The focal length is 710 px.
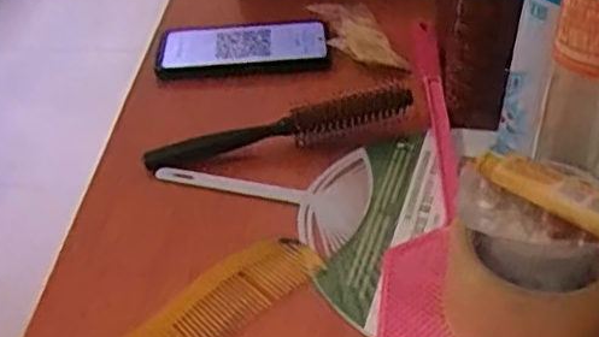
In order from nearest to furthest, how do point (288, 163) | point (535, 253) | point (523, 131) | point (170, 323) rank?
point (535, 253) → point (170, 323) → point (523, 131) → point (288, 163)

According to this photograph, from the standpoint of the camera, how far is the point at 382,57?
64.5 centimetres

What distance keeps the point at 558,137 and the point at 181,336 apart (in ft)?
0.888

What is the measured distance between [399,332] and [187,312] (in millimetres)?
133

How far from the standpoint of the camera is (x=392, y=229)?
0.493 metres

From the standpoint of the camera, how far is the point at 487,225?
36.9 centimetres

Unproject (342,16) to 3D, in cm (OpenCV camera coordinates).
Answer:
(4.4, -15.5, 71.9)

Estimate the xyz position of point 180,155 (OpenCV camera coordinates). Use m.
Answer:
(-0.093, -0.010, 0.549)

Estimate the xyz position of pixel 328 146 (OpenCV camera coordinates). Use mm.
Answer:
(23, -18, 572)

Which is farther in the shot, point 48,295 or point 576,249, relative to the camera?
point 48,295

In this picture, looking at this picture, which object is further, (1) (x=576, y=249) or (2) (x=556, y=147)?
(2) (x=556, y=147)

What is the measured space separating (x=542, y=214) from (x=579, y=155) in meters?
0.102

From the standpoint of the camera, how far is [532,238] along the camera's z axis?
0.360m

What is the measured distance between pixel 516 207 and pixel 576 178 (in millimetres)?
42

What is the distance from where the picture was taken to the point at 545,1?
0.451 metres

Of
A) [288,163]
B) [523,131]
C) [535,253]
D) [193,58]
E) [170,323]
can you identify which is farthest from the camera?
[193,58]

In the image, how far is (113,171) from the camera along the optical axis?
57.1cm

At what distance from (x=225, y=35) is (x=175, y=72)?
72 mm

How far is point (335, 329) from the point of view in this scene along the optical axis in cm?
42.6

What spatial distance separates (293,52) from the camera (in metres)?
0.681

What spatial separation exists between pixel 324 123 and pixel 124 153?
17.1cm

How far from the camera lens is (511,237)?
0.362 meters

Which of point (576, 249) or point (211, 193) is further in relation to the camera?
point (211, 193)
